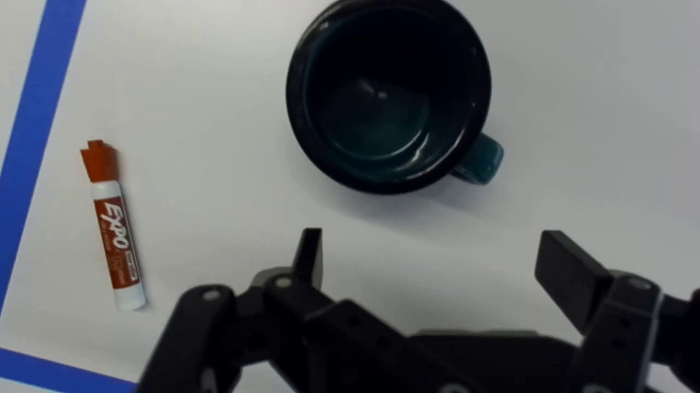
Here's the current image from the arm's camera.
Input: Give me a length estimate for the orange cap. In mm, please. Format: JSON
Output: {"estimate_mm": 28}
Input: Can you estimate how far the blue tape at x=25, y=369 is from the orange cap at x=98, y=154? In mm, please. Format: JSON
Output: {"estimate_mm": 174}
